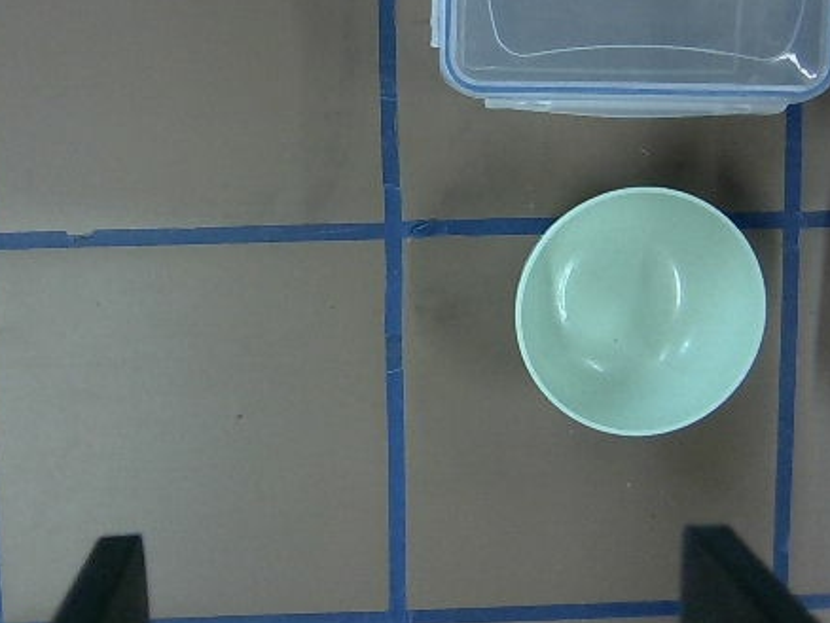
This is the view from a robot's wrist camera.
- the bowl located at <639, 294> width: 13 cm.
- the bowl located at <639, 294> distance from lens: 52 cm.
